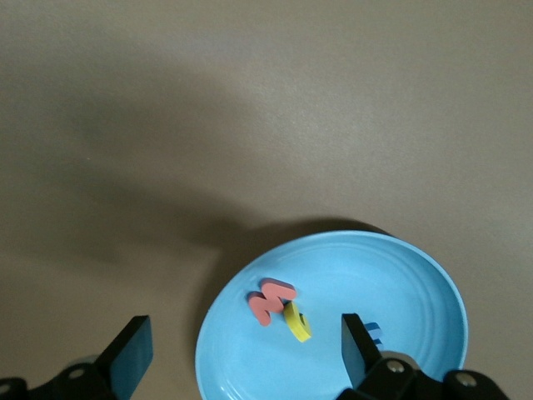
side-to-side offset of the yellow letter seen at (296, 322) from fingertips
(in millimeters) Format: JSON Positive means right. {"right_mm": 30}
does the gripper need to shift left to line up with the blue plate seen at (400, 284)
Format: JSON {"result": false}
By how much, and which way, is the red-pink letter seen at (271, 301) off to the side of the gripper in millimeters? Format: JSON Use signs: + is right. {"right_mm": 13}
Going 100 millimeters along the direction the fingers point: short of the blue plate seen at (400, 284) still? Format: JSON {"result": false}
How far does the arm still need to advance before the fingertips are even with the red-pink letter seen at (271, 301) in millimeters? Format: JSON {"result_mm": 60}
In the direction the gripper is pointing, how far off is the yellow letter seen at (296, 322) in millimeters? Format: JSON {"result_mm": 51}
